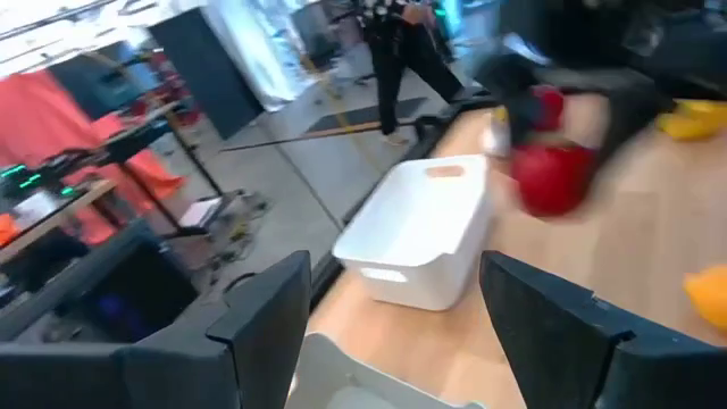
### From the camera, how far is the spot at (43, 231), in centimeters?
around 208.6 cm

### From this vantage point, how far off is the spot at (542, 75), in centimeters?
around 29.0 cm

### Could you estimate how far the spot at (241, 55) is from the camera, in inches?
around 210.0 in

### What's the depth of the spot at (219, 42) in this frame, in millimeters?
around 5029 mm

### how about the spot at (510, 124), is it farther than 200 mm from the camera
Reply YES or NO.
YES

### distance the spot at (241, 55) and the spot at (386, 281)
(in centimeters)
around 574.6 cm

